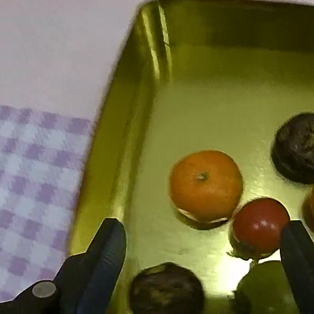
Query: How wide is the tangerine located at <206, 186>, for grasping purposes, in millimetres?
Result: ~39 millimetres.
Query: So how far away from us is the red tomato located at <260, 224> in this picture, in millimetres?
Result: ~158 millimetres.
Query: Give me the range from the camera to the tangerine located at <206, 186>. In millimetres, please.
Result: ~164 millimetres.
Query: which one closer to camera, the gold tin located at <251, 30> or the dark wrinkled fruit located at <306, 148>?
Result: The dark wrinkled fruit.
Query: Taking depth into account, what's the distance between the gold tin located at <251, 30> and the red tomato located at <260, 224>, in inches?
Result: ~5.6 inches.
